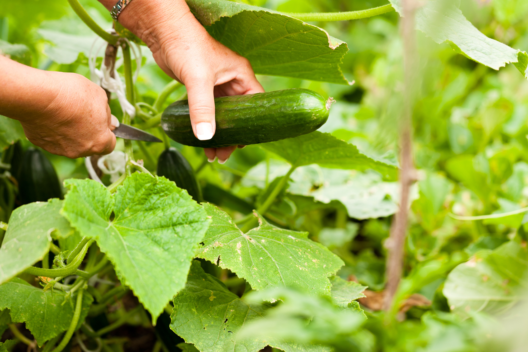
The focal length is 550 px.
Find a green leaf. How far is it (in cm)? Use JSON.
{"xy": [140, 232], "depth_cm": 47.5}
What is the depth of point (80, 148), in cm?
56.6
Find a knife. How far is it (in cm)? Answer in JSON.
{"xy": [134, 134], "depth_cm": 60.9}
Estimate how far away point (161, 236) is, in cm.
47.2
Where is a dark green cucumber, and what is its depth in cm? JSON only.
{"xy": [251, 118], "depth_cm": 54.8}
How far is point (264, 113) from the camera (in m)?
0.54
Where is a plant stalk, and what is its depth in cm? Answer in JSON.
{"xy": [129, 98], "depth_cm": 65.6}
